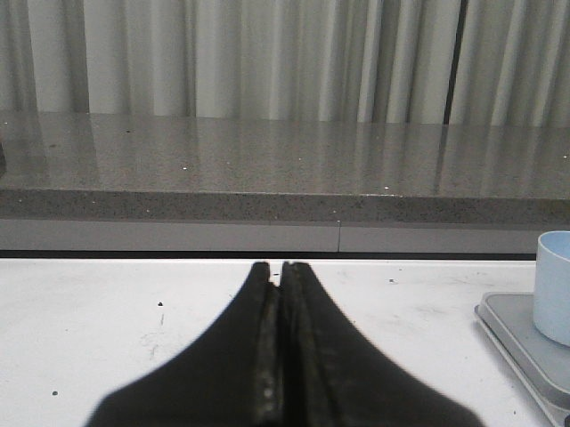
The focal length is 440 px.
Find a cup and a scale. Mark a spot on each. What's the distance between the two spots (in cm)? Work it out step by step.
Cup: pixel (550, 310), depth ~ 37.9 cm
Scale: pixel (539, 360), depth ~ 36.3 cm
Offset in the image plane ~ 4.2 cm
Depth offset = 37.9 - 36.3 = 1.6 cm
Straight-line distance = sqrt(offset in the image plane**2 + depth offset**2) = sqrt(4.2**2 + 1.6**2) = 4.5 cm
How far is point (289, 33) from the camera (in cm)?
112.7
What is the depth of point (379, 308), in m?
0.496
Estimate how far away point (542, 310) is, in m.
0.388
